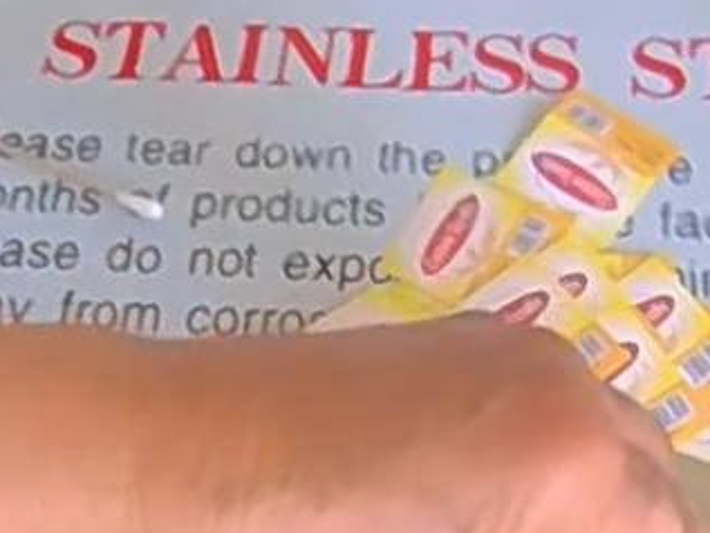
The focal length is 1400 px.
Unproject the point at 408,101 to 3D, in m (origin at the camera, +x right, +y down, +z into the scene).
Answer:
(0.017, -0.050, 0.426)

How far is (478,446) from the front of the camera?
24.3cm

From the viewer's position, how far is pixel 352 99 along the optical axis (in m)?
0.43

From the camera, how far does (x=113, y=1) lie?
45.4 cm

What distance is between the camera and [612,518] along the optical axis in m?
0.25

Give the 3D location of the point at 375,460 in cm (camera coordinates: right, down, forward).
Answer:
(0.4, 3.4, 24.3)

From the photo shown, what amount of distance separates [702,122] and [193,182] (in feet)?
0.50

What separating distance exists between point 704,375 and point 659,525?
0.383 ft

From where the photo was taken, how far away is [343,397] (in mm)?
254

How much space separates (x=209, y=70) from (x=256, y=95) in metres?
0.02

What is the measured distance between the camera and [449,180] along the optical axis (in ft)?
1.36

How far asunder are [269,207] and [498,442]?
7.33 inches

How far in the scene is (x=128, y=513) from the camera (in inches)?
9.51

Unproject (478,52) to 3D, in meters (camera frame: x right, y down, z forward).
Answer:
(0.039, -0.067, 0.433)

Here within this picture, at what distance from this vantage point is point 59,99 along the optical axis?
0.44m

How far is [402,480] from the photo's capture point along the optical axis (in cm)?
24.2
